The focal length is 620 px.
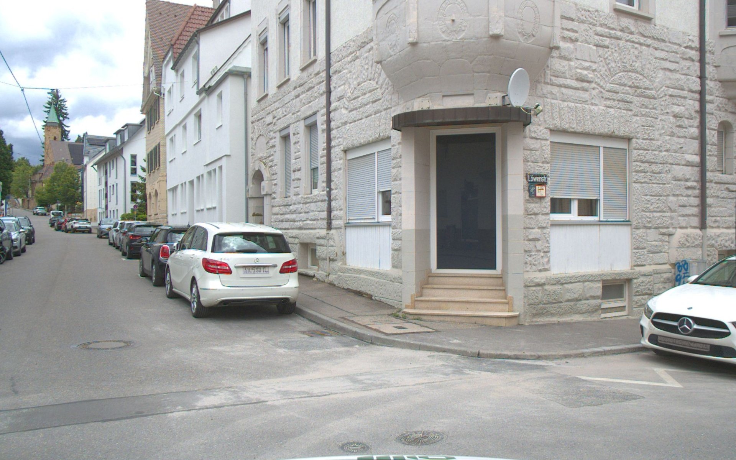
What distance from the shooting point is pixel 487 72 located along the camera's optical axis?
9827 millimetres

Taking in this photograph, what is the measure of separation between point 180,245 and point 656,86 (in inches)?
387

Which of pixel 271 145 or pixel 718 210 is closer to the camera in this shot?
pixel 718 210

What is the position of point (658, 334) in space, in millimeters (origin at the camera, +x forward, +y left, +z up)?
(8028, -3691, -1335)

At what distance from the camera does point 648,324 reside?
811 cm

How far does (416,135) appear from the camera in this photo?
10.5 metres

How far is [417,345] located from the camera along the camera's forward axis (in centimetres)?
817

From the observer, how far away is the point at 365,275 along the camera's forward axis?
490 inches

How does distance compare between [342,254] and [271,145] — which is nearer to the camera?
[342,254]

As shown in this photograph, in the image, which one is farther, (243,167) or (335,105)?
(243,167)

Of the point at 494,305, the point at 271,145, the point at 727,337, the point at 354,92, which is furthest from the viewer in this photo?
the point at 271,145

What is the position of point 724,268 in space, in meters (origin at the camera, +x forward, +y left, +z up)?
(9.05, -5.12, -0.59)

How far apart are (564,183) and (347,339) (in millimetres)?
4842

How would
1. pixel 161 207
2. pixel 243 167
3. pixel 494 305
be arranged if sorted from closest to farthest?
1. pixel 494 305
2. pixel 243 167
3. pixel 161 207

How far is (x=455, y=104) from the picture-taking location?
33.3 ft

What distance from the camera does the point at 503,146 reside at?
35.0ft

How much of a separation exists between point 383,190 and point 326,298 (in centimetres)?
231

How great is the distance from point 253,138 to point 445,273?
49.0 feet

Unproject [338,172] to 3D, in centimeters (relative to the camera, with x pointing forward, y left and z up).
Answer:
(1393, 80, 115)

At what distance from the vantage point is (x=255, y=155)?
800 inches

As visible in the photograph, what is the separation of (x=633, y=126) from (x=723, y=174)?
10.4ft

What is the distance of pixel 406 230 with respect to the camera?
10.6 metres

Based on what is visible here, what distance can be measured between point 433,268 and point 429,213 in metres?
0.95
